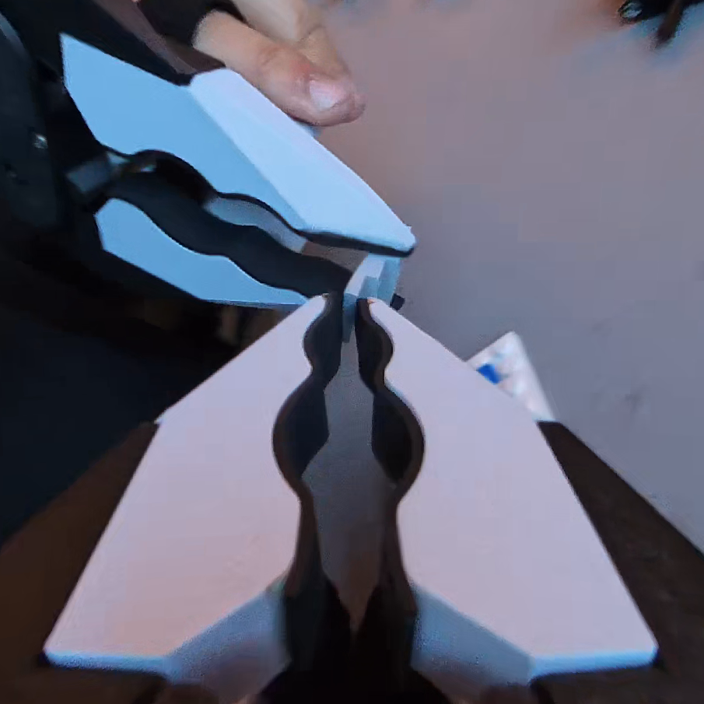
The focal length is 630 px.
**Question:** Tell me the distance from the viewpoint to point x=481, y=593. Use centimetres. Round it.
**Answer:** Looks like 7 centimetres.

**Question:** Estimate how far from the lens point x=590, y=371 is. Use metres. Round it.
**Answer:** That's 0.16 metres.

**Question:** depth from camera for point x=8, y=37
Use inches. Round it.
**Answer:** Somewhere near 7 inches.

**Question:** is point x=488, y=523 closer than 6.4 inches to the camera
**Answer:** Yes.

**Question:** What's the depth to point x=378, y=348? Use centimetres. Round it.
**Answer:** It's 12 centimetres away.

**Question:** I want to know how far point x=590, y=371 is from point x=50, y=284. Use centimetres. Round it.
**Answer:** About 27 centimetres apart.

